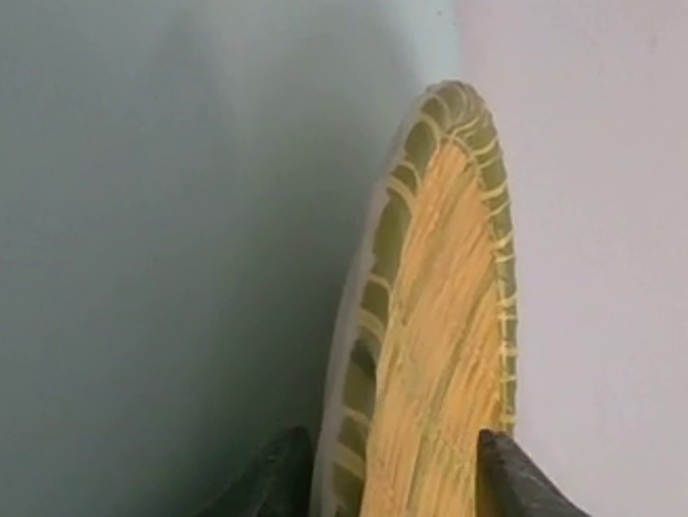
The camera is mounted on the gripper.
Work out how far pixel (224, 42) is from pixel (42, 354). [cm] 6.1 centimetres
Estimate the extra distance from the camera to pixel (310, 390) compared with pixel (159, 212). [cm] 4.9 centimetres
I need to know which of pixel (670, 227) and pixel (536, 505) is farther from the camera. pixel (670, 227)
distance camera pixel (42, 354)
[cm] 9.4 centimetres
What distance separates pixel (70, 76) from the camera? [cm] 10.1 centimetres
